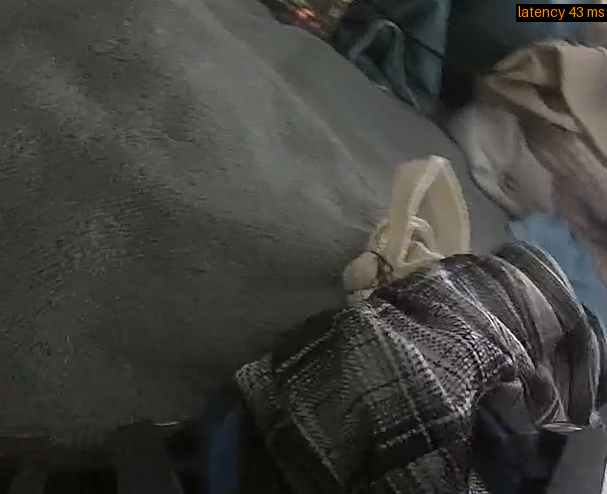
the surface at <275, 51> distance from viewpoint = 32.6 centimeters.
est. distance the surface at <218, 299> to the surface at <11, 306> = 5.2 centimeters.
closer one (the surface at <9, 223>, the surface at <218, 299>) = The surface at <9, 223>.
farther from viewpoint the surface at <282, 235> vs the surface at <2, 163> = The surface at <282, 235>.
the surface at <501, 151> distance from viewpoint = 56.2 centimeters.
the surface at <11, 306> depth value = 12.3 centimeters.
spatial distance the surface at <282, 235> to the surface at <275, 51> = 17.0 centimeters.
